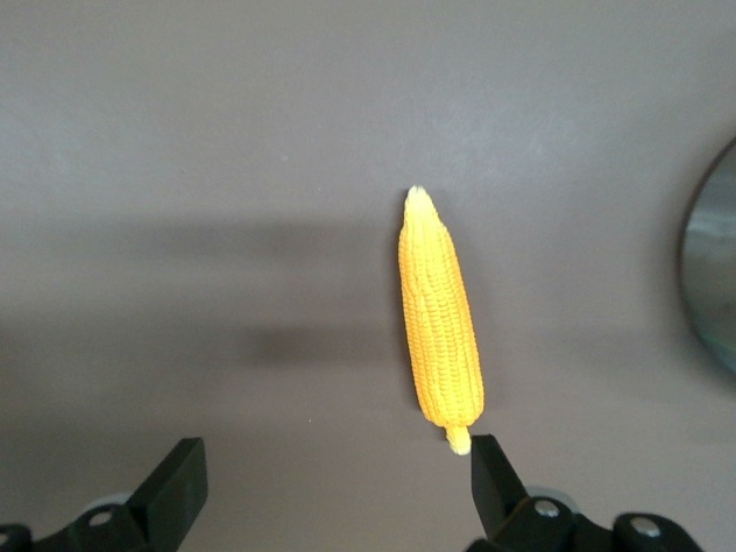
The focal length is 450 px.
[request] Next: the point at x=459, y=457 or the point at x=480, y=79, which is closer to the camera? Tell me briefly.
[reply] Closer: the point at x=480, y=79
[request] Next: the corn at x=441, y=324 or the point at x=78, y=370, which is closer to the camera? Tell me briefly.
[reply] Closer: the corn at x=441, y=324
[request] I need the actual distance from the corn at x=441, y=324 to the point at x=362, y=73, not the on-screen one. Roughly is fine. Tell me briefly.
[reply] Roughly 19 centimeters in a straight line.
